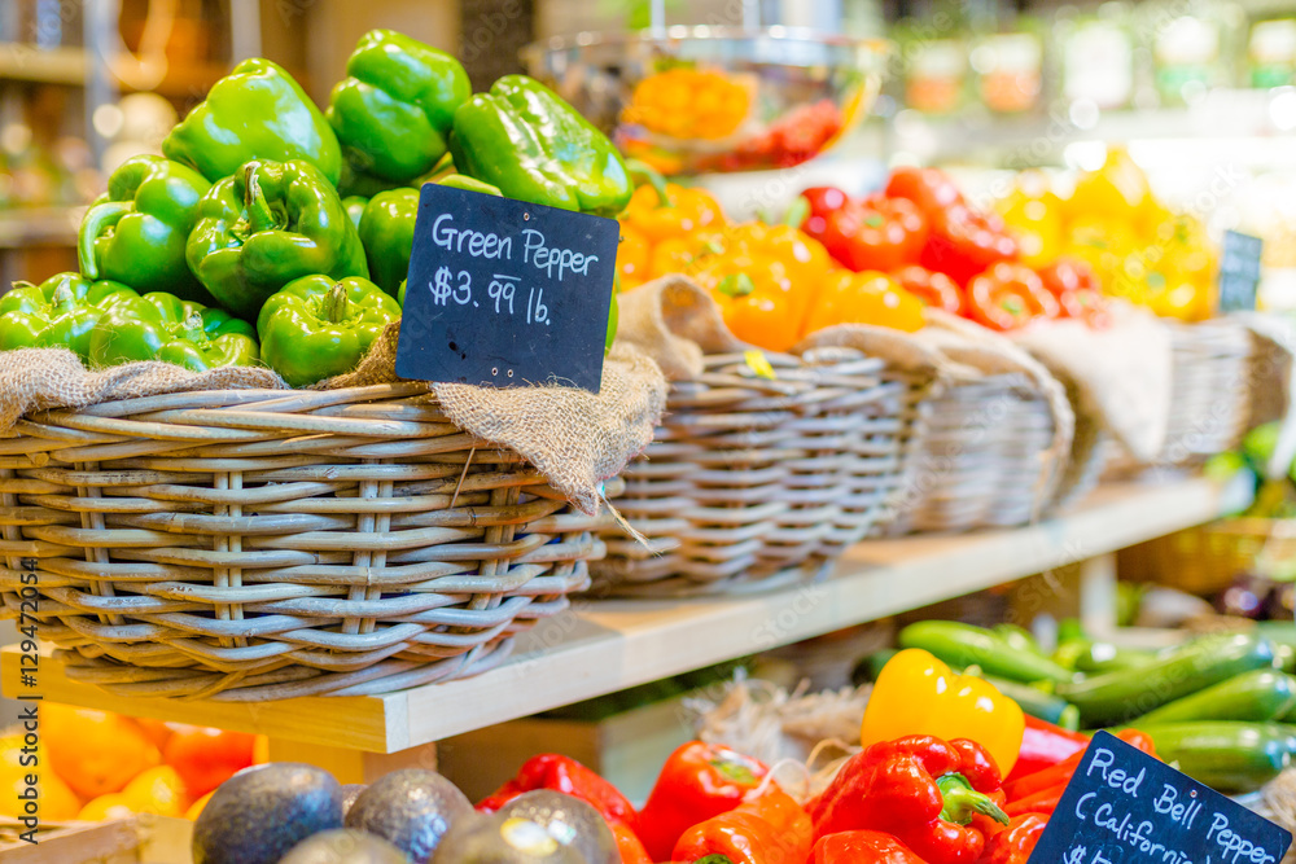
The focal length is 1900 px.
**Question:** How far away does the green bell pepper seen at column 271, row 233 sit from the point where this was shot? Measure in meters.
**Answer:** 1.094 m

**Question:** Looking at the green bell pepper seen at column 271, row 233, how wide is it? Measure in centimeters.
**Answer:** 7.4 cm

